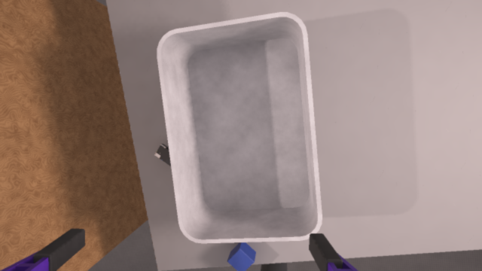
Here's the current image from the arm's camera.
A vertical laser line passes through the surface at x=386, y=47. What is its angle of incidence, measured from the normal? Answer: ~0 deg
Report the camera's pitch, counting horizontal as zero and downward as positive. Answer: ~80 deg
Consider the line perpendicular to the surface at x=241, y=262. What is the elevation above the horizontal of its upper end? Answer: ~90 deg
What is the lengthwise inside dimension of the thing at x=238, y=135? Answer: ~36cm
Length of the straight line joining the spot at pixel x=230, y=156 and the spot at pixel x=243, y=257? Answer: ~22cm
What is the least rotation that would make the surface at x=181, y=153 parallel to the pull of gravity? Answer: ~0 deg
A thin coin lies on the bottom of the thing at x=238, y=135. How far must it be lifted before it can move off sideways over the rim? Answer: ~13cm
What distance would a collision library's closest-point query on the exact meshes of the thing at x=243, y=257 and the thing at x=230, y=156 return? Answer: ~6cm
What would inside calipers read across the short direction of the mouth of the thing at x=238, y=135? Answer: ~24cm
